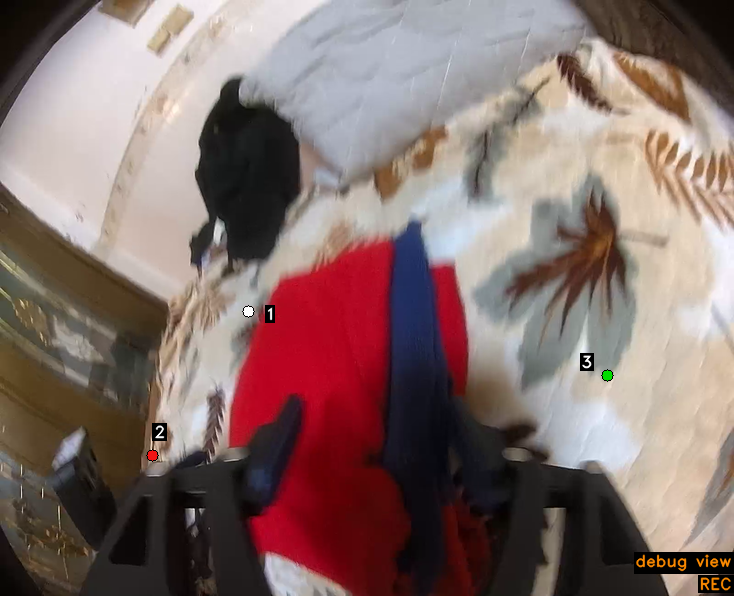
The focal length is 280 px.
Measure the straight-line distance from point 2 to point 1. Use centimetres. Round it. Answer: 50
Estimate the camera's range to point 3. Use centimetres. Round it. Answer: 11
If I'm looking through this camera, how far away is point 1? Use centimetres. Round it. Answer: 43
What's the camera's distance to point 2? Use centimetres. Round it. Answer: 49
